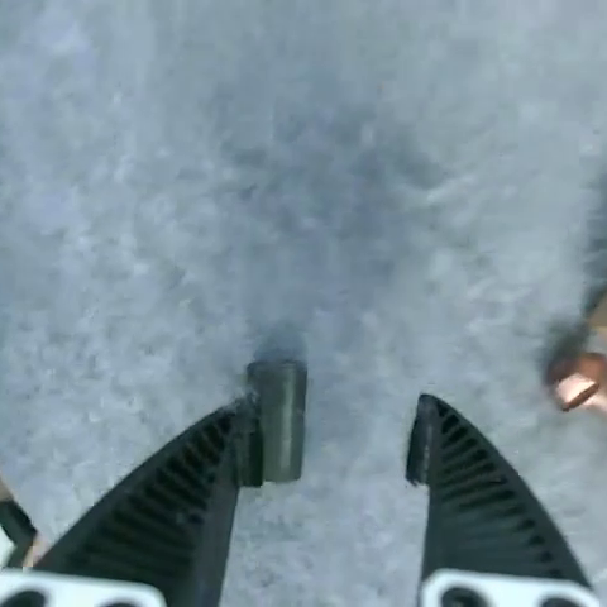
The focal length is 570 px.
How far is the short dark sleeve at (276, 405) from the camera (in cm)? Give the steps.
True size ~ 3.6 cm
Opposite edges: (275, 482), (277, 361)
Size in pixels = sqrt((277 - 275)**2 + (482 - 361)**2) = 121 px
Depth = focal length * true size / size in pixels = 570 * 3.6 / 121 = 17.0 cm
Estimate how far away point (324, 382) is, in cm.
17.8
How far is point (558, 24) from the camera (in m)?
0.180
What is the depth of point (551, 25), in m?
0.180
